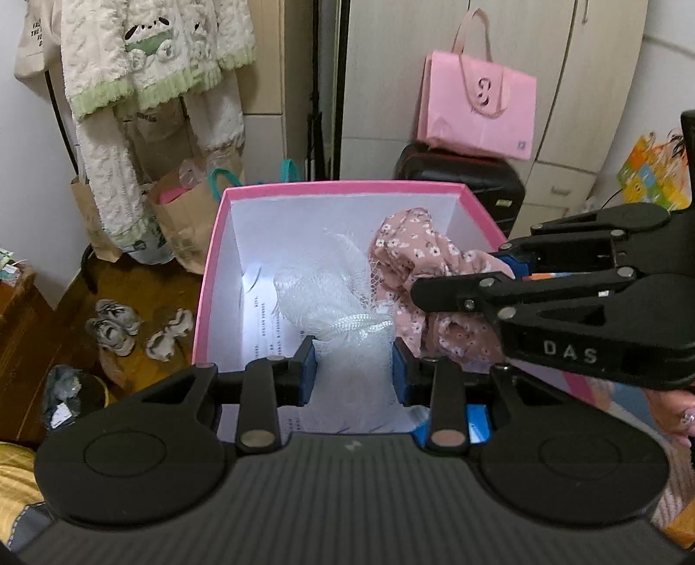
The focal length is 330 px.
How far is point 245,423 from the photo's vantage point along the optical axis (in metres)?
0.067

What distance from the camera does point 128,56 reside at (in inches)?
15.65

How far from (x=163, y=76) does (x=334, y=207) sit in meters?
0.556

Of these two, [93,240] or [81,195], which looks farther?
[93,240]

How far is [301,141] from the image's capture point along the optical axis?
1104 mm

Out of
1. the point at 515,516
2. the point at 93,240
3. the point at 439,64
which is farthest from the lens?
the point at 93,240

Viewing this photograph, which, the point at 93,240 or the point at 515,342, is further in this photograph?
the point at 93,240

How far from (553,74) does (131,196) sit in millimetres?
1203

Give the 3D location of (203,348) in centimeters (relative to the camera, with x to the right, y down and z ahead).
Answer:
(-7.3, 3.4, 15.1)

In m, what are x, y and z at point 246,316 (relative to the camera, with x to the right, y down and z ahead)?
(-0.090, 0.031, 0.282)

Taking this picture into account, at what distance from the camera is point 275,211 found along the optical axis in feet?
0.830

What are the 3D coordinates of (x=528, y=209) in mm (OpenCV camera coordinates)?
(698, -276, 1091)

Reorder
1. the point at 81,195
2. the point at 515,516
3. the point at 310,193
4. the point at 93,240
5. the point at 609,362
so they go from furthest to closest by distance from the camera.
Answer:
the point at 93,240 → the point at 81,195 → the point at 310,193 → the point at 609,362 → the point at 515,516

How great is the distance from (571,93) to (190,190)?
1198mm

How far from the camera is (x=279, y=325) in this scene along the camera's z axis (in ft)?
0.920

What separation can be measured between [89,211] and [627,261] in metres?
1.278

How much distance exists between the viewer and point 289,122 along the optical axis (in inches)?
38.88

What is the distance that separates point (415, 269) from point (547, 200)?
3.947 feet

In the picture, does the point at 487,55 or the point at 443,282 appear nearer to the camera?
the point at 443,282

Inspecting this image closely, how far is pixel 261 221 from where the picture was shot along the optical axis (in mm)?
259

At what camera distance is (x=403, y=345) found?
0.440ft

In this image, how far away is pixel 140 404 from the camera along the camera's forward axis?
6.4cm

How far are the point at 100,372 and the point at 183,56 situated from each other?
0.912 m
